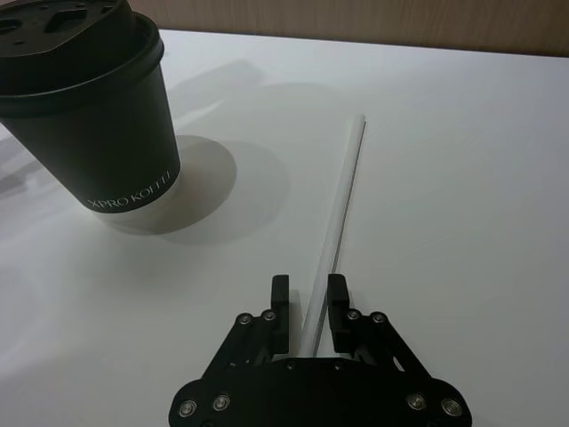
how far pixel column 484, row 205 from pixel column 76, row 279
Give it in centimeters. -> about 24.3 cm
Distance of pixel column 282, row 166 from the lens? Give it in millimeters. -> about 244 mm
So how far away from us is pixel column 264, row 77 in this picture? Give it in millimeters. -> about 322 mm
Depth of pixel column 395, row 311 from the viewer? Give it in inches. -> about 6.8 in
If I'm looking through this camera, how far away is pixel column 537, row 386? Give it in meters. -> about 0.148 m
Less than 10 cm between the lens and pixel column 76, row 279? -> no
